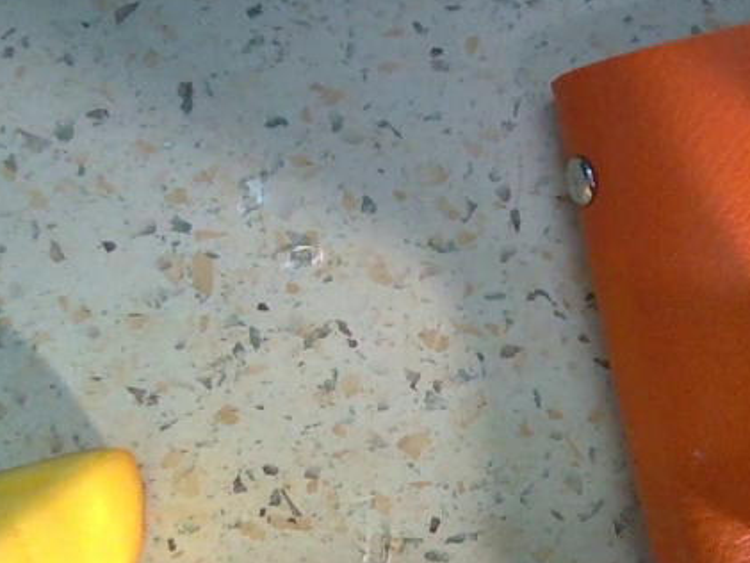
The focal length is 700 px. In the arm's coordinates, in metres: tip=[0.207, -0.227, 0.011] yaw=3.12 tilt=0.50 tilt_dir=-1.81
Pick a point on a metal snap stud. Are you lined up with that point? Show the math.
Metal snap stud: pixel (579, 180)
Where the gripper would land: (482, 479)
Offset right in the picture ≈ 0.012 m
Offset up in the picture ≈ 0.041 m
Picture right, in the arm's axes = (cos(yaw), sin(yaw)) = (cos(3.12), sin(3.12)) = (-1.000, 0.022)
Picture up, in the arm's axes = (-sin(yaw), cos(yaw)) = (-0.022, -1.000)
Move = offset right * picture right + offset up * picture up = 0.012 * (-1.000, 0.022) + 0.041 * (-0.022, -1.000) = (-0.013, -0.041) m
New position = tip + move = (0.207, -0.227) + (-0.013, -0.041) = (0.194, -0.268) m
Length of the move = sqrt((-0.013)^2 + (-0.041)^2) = 0.043 m
Lined up (within 0.02 m)? 0.043 >= 0.02, so no
